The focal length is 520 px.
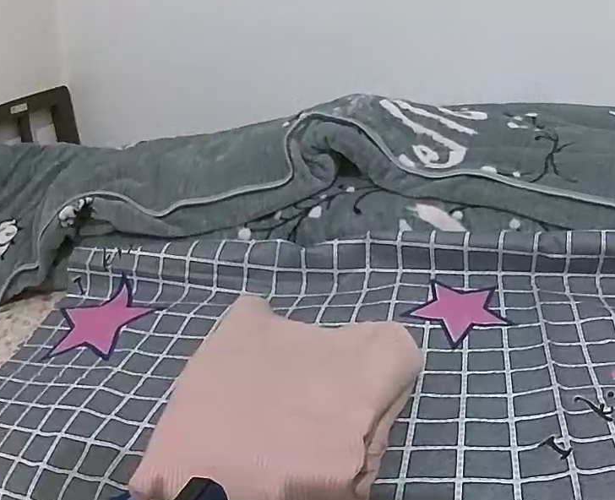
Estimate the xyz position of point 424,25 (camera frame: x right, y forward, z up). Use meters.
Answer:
(0.201, 0.939, 0.445)

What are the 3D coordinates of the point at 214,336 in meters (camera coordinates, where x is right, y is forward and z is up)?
(-0.091, 0.496, -0.080)

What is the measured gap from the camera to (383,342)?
445mm

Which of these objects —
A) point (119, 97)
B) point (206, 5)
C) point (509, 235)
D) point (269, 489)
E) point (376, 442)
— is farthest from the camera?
point (119, 97)

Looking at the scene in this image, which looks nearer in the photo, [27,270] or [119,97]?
[27,270]

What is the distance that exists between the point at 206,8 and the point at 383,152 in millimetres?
666

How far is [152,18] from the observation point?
1.137 meters

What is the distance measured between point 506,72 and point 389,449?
30.89 inches

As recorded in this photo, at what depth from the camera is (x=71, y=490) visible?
15.56 inches

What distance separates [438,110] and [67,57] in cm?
103.3

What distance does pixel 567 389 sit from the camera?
411 millimetres

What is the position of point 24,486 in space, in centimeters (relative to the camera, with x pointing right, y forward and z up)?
(-28.3, 40.6, -20.0)

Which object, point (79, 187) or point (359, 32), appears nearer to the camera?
point (79, 187)

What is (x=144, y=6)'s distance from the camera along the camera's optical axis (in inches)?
44.60

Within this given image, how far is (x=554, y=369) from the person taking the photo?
444 mm

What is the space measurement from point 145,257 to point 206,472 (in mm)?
455

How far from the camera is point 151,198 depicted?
0.801 m

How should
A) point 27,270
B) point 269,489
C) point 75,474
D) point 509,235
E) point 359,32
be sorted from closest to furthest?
point 269,489 → point 75,474 → point 509,235 → point 27,270 → point 359,32

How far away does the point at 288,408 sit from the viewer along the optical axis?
1.227ft

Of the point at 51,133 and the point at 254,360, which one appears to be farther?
the point at 51,133

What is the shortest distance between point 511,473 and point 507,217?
1.255 ft

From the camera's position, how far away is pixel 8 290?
2.672 feet

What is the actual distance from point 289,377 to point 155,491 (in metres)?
0.146
